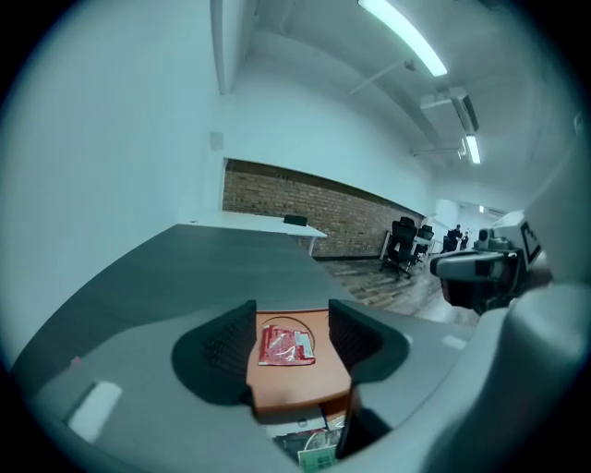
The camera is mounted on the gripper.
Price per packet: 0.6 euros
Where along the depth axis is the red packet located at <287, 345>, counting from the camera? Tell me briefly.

The distance from the camera to the red packet located at <287, 345> is 0.16m.

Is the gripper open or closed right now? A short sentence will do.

The gripper is open, with a gap between its two fingers.

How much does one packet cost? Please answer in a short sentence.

One packet costs 0.6 euros.

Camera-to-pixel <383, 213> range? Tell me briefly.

The estimated depth of pixel <383, 213> from the camera is 2.62m.

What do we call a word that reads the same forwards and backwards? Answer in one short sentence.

A word that reads the same both ways is called a palindrome.

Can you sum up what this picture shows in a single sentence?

A fisheye view from a gripper shows a shiny red packet on an orange-brown surface between two dark fingers, with a grey tabletop and an office-like room beyond.

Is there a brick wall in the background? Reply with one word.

Yes

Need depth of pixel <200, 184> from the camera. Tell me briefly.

Measured from the camera, pixel <200, 184> is 1.16m away.

